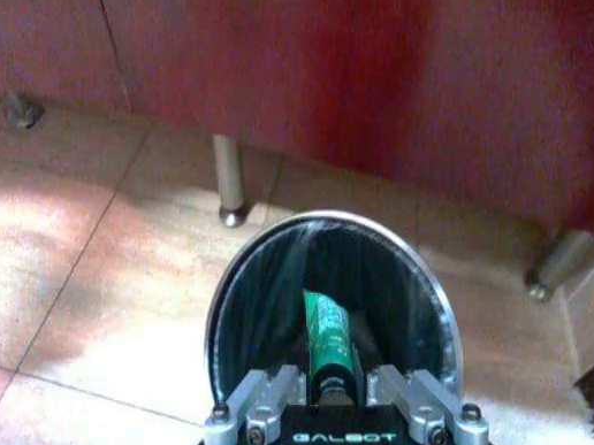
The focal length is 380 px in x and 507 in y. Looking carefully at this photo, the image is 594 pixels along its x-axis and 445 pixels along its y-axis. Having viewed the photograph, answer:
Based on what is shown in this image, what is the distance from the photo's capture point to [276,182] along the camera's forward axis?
82.0cm

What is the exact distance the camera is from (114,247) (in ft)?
2.361

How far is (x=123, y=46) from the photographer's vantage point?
0.539 metres

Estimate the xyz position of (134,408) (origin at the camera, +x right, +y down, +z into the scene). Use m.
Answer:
(-0.249, 0.214, 0.574)

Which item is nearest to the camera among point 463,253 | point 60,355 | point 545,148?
point 545,148

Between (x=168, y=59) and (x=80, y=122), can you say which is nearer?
(x=168, y=59)

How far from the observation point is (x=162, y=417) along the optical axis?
0.569 m

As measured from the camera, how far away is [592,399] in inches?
22.99

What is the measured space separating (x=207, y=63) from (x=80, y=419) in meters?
0.435

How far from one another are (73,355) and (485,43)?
68.3 centimetres

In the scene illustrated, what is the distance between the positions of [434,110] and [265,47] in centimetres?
23.0

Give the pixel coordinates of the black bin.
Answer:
(219, 316)

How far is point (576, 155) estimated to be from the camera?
1.583 feet

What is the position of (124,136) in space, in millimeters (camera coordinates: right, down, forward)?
(-387, -145, 869)

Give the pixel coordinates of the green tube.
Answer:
(327, 331)

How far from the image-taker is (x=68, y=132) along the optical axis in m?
0.867

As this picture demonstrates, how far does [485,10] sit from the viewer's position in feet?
1.352

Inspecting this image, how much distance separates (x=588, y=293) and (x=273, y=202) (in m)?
0.601

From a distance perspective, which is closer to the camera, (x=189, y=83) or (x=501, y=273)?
(x=189, y=83)
